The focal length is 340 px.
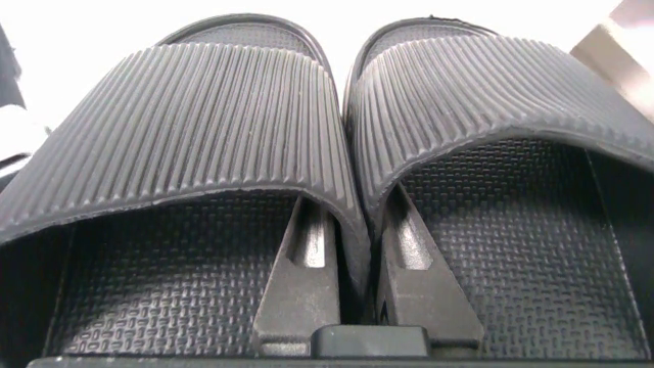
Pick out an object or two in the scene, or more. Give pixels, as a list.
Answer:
- black slippers (204, 112)

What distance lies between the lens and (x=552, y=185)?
0.129m
